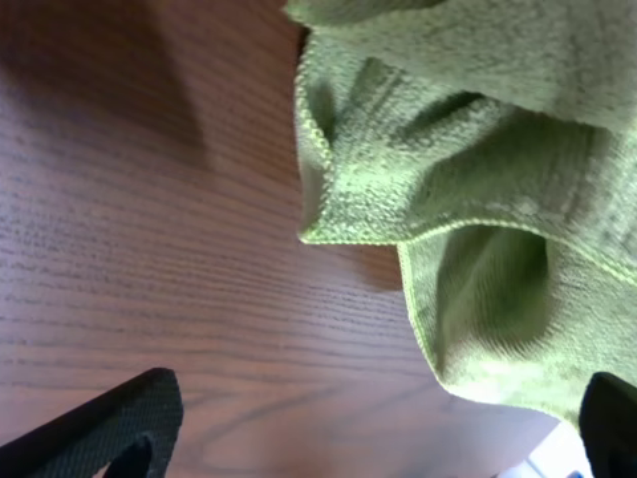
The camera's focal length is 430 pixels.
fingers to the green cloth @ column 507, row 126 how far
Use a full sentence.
The green cloth @ column 507, row 126 lies roughly 89 mm from the fingertips.
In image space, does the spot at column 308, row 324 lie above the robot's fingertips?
Yes.
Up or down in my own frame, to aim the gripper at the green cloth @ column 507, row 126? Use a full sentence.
In the tool frame, the vertical direction toward the green cloth @ column 507, row 126 is up.
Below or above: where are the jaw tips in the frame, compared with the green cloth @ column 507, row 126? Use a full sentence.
In the frame, the jaw tips are below the green cloth @ column 507, row 126.
